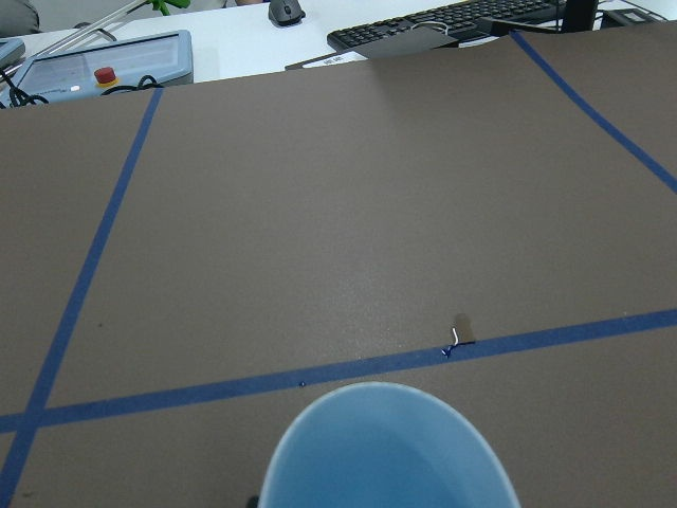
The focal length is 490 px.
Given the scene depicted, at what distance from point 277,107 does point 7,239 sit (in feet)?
0.836

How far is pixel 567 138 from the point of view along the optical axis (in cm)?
39.1

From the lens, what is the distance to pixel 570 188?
1.119ft

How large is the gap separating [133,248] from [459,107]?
0.302m

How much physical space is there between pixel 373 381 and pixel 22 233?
0.285 meters

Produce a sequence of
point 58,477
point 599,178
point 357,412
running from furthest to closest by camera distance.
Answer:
point 599,178, point 58,477, point 357,412

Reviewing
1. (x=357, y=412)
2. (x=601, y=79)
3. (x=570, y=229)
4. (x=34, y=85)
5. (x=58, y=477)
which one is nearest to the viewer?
(x=357, y=412)

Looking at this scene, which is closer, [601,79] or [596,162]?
[596,162]

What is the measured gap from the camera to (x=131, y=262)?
322 mm

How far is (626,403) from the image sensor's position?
22.1cm

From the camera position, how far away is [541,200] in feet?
1.096

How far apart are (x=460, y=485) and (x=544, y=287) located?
14.7 centimetres

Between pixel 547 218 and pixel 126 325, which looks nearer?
pixel 126 325

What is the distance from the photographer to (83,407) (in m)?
0.243

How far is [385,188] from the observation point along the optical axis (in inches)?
14.16

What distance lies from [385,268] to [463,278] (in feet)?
0.153

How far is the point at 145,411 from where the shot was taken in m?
0.239

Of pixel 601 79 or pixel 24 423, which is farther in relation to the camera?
pixel 601 79

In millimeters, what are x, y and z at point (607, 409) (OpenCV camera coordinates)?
(122, 71, 220)

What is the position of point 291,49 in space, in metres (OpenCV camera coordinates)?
(-0.085, -0.366, 0.879)

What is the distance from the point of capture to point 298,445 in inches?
6.24

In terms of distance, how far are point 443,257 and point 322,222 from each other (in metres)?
0.087

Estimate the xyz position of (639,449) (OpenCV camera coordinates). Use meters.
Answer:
(0.127, 0.083, 0.205)
